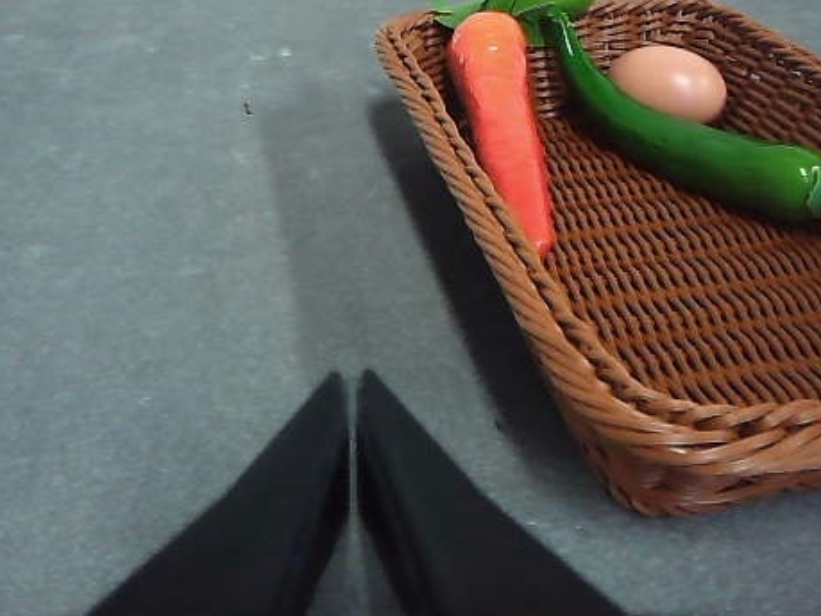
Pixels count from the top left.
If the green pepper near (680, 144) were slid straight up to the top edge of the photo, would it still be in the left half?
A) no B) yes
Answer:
A)
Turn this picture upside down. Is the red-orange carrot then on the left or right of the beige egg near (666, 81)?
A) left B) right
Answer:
B)
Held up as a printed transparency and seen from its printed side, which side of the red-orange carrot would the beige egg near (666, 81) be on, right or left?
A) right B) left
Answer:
A)
